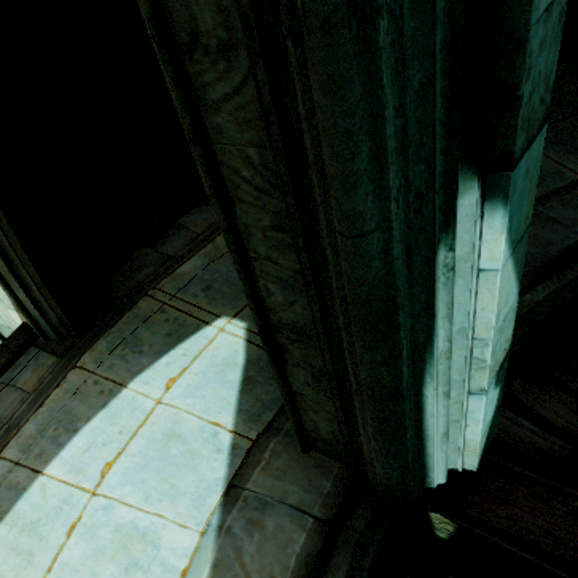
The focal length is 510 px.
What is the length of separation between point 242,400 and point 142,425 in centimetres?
80

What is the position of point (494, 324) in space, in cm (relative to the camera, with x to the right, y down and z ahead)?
(84, 16, 221)

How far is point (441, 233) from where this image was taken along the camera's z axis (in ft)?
6.03

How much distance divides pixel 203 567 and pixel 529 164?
258 centimetres

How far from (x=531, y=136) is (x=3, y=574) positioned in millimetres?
3720

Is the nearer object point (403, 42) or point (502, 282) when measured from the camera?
point (403, 42)

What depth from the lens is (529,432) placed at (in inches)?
143

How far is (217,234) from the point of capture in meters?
5.42

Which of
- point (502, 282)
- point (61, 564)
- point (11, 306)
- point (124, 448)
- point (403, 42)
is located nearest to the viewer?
point (403, 42)

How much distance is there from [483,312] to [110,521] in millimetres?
2614

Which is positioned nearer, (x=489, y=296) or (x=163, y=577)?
(x=489, y=296)

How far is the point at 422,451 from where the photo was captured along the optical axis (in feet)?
8.80

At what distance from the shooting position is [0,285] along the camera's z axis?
4199 millimetres

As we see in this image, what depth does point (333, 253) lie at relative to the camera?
180 cm

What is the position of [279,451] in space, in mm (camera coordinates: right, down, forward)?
(-67, 1093, 3279)

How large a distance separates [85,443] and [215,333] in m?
1.38

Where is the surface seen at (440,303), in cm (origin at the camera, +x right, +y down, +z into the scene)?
(57, 7, 204)

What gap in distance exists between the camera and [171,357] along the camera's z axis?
13.7 feet

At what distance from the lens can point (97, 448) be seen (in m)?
3.60

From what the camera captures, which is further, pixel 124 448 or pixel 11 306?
pixel 11 306

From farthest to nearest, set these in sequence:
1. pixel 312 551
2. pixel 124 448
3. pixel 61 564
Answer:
pixel 124 448 > pixel 61 564 > pixel 312 551

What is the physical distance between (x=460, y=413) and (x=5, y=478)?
10.8 ft

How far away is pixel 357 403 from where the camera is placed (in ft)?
7.73
